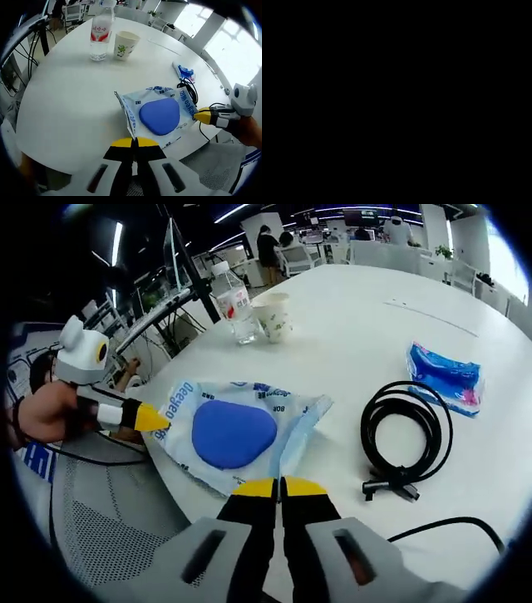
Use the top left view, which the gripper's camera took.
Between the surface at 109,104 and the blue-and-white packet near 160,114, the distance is 10.5 centimetres.
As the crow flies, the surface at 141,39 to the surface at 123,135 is 47.9 centimetres.
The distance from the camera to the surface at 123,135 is 15.6 centimetres.
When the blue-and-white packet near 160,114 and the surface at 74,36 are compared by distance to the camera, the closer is the blue-and-white packet near 160,114.
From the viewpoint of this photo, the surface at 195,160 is 16.2 centimetres away.
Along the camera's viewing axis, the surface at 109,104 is 17.9 centimetres out.
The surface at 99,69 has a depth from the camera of 21.6 centimetres.
